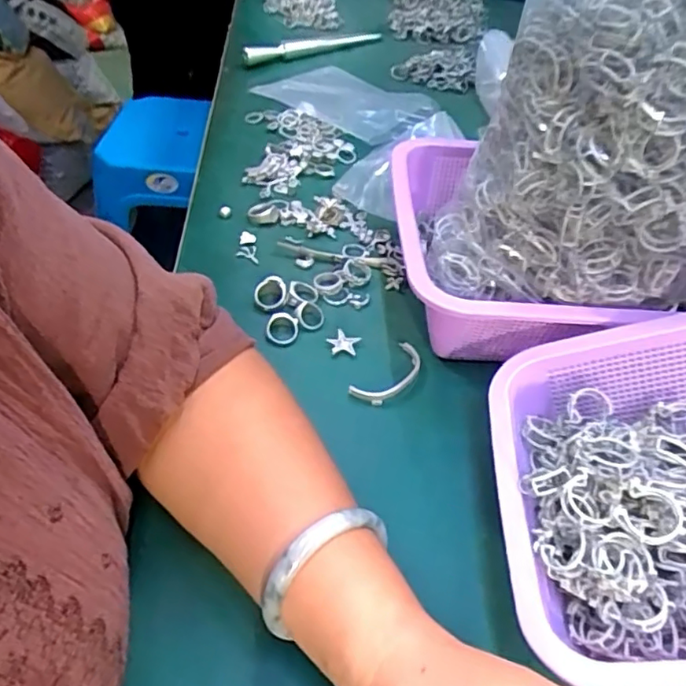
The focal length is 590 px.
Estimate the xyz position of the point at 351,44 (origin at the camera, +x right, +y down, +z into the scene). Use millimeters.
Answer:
(11, -402, 795)

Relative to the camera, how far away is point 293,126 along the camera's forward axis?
0.649 m

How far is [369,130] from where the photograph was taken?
2.096 ft

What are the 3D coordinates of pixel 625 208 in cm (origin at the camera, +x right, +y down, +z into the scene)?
(15.4, -7.3, 32.1)

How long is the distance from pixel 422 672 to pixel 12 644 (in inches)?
5.29

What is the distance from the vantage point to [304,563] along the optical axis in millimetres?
248

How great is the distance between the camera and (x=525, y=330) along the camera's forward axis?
1.287 ft

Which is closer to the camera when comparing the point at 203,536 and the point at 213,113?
the point at 203,536

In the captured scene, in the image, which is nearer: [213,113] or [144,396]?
[144,396]

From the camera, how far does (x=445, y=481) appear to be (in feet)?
1.192

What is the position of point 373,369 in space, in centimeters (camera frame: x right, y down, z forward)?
(2.2, 1.9, 42.4)

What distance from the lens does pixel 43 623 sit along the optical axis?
197 millimetres

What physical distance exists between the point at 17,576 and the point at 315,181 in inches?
18.10

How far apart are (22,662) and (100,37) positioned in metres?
2.634

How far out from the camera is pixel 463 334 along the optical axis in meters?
0.390

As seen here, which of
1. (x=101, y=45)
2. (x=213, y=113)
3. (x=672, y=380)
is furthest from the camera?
(x=101, y=45)

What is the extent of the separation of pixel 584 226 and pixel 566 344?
7.1 cm

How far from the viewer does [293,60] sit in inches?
30.06

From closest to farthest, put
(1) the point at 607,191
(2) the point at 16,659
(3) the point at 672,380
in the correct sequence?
(2) the point at 16,659
(1) the point at 607,191
(3) the point at 672,380

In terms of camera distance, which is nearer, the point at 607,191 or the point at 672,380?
the point at 607,191

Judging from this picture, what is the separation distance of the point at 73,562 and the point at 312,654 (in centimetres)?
10.7

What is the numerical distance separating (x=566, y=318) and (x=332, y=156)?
345 mm

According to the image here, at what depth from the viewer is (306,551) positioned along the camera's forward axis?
25.0cm
